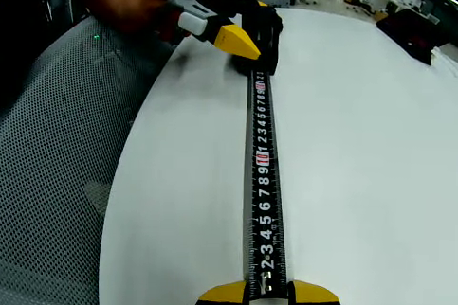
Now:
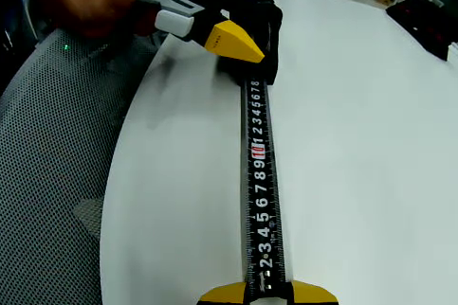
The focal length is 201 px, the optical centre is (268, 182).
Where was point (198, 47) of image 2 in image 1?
[210, 46]
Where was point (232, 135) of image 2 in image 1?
[238, 113]
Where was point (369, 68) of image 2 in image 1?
[356, 70]
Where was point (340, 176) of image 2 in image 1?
[329, 145]
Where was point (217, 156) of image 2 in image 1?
[225, 127]
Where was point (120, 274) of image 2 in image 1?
[122, 226]
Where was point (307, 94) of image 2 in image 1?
[301, 86]
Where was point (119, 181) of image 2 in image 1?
[134, 147]
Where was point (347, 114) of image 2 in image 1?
[335, 101]
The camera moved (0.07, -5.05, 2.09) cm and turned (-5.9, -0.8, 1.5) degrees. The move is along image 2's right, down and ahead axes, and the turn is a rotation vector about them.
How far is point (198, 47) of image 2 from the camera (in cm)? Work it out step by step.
Same point in image 1: (210, 46)
Lens distortion: too large to triangulate
Estimated depth ≈ 22.4 cm
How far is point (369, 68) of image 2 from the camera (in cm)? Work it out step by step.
Same point in image 1: (356, 70)
Lens distortion: too large to triangulate
Estimated depth ≈ 20.8 cm
